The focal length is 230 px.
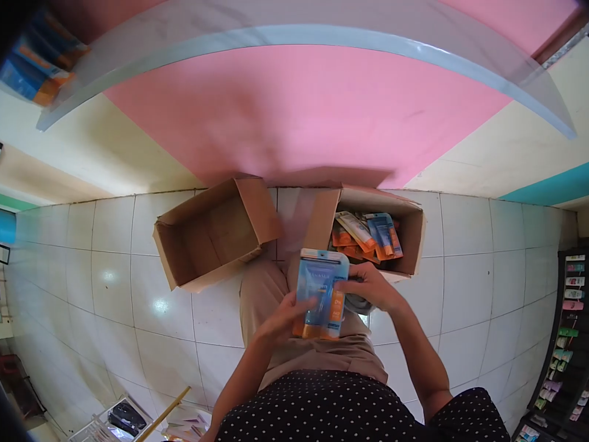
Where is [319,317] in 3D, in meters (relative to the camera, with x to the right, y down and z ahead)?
(0.039, 0.153, 0.334)

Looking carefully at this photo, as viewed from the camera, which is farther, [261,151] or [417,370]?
[261,151]

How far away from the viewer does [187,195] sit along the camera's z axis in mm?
760

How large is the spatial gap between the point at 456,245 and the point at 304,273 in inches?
27.36

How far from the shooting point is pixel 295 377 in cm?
28.9

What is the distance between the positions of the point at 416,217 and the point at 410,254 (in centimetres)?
10.3

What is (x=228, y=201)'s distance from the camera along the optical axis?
2.428 ft

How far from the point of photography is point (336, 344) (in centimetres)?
43.5

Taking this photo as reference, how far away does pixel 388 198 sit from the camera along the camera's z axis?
1.798 feet

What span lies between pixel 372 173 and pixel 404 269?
28.5 cm

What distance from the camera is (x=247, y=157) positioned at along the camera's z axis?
52.3cm

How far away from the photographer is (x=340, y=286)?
34.3cm

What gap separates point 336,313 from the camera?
0.341m

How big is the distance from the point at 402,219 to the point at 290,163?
383 mm

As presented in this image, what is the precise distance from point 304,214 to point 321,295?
43.2cm

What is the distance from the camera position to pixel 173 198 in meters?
0.758

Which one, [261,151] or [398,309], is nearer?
[398,309]

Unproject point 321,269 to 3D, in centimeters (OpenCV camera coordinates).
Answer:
(4.2, 7.7, 35.1)

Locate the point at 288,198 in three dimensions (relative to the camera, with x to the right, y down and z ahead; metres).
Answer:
(-0.021, -0.076, 0.752)

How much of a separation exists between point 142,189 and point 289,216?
0.588 metres
